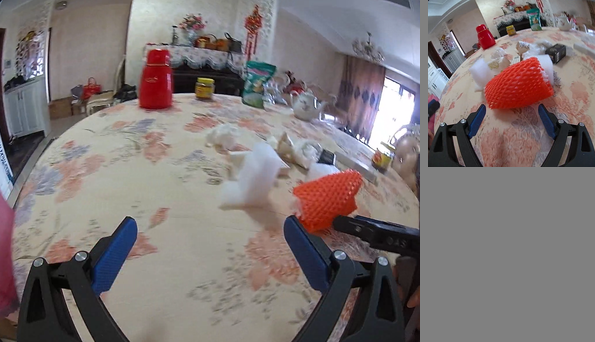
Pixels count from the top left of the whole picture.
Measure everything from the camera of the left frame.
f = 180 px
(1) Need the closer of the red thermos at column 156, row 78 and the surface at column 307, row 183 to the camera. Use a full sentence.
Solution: Between the red thermos at column 156, row 78 and the surface at column 307, row 183, the one more in the foreground is the surface at column 307, row 183.
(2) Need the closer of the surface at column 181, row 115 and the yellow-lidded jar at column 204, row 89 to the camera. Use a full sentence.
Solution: Between the surface at column 181, row 115 and the yellow-lidded jar at column 204, row 89, the one more in the foreground is the surface at column 181, row 115.
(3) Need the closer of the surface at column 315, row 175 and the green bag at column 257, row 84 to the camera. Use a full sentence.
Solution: Between the surface at column 315, row 175 and the green bag at column 257, row 84, the one more in the foreground is the surface at column 315, row 175.
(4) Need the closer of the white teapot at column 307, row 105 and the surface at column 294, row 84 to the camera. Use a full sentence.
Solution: Between the white teapot at column 307, row 105 and the surface at column 294, row 84, the one more in the foreground is the white teapot at column 307, row 105.
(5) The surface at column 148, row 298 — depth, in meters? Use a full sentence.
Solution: From the lens, the surface at column 148, row 298 is about 0.126 meters away.
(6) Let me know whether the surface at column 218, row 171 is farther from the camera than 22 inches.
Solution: no
